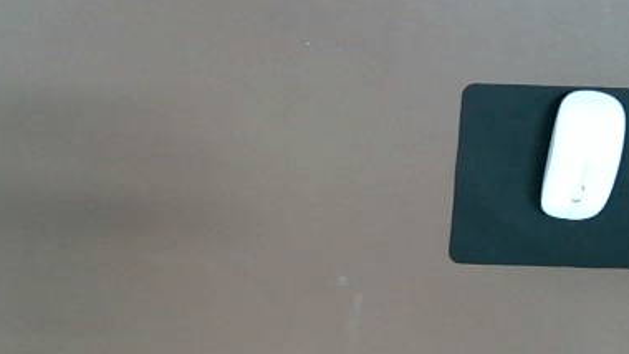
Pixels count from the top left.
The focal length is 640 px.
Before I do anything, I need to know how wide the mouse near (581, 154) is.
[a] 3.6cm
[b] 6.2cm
b
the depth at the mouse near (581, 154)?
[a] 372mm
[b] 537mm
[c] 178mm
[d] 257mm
b
